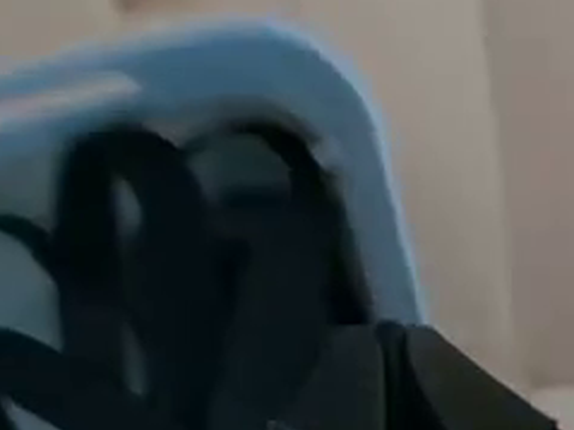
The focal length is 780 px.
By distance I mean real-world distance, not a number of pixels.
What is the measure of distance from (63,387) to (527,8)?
0.152 meters

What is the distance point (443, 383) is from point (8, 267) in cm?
14.0

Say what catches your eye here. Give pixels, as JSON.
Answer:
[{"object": "black bands", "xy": [116, 325]}]

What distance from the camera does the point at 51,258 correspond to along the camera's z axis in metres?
0.192

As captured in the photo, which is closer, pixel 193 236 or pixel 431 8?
pixel 193 236

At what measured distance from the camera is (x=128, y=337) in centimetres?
18.7

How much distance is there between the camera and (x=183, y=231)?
184 millimetres

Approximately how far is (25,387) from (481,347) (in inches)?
4.65

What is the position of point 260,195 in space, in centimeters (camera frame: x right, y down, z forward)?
(-0.6, -0.4, 18.3)

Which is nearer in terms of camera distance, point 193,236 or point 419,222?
point 193,236

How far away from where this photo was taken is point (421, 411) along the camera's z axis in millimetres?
84

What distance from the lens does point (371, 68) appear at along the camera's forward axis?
206mm

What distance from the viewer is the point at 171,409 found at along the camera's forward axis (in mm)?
185

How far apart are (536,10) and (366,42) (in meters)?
0.046

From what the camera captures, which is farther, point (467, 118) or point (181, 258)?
point (467, 118)

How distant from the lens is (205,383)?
0.604 ft

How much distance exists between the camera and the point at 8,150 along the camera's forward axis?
18.3cm

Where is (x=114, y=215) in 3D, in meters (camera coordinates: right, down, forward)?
(-0.041, 0.000, 0.186)
